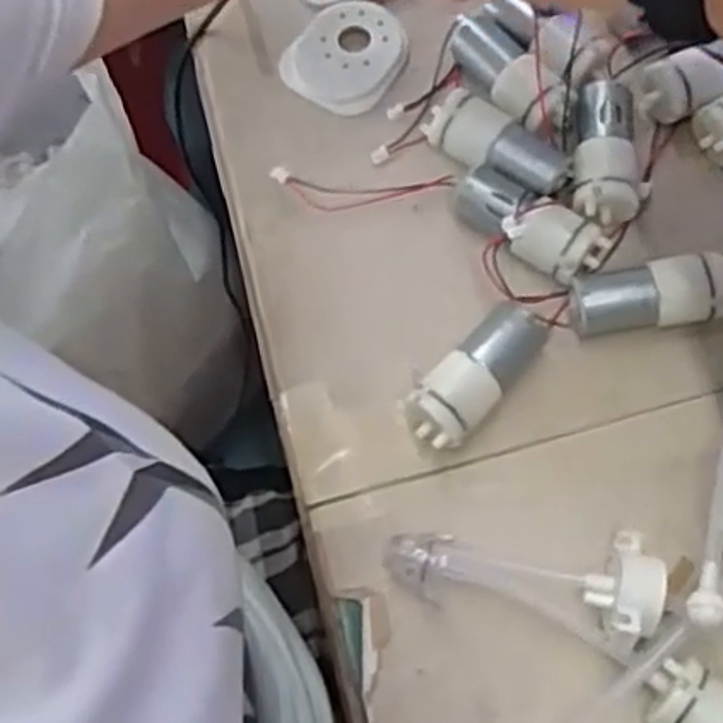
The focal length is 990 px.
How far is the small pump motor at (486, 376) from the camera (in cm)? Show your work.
Edges: (540, 315), (416, 443)
Real size ≈ 6.9 cm
Size in the image = √((540 - 416)² + (443 - 315)²) = 178 px
Distance = focal length · real size / size in the image = 990 · 6.9 / 178 = 38.4 cm
